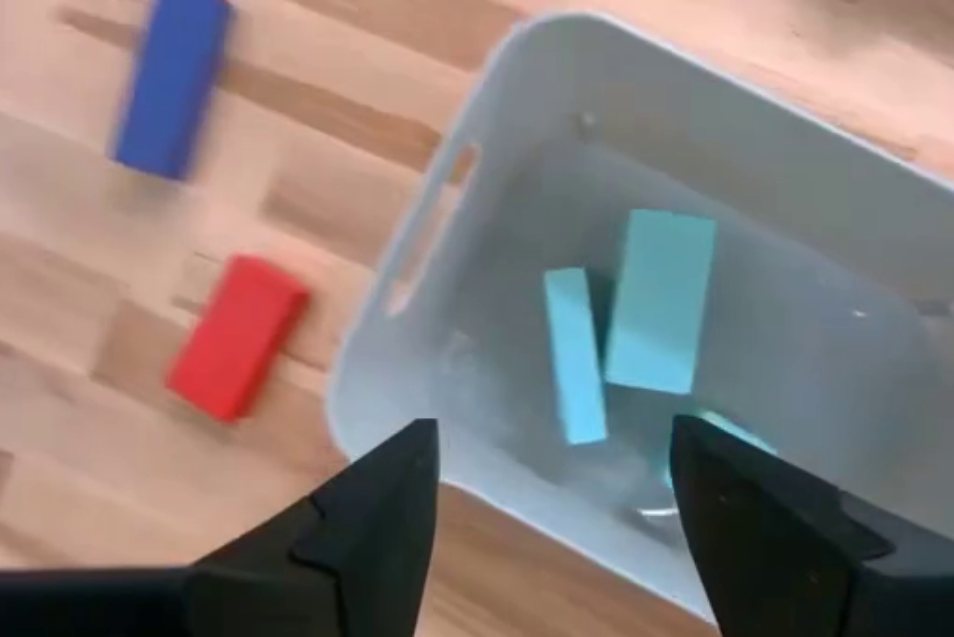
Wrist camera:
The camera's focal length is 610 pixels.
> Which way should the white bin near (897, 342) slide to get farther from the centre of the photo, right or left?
right
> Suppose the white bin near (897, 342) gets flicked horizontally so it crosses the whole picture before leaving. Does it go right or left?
left
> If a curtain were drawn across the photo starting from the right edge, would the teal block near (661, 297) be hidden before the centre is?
yes
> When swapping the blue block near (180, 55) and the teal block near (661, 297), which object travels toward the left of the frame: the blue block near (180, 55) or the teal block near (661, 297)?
the teal block
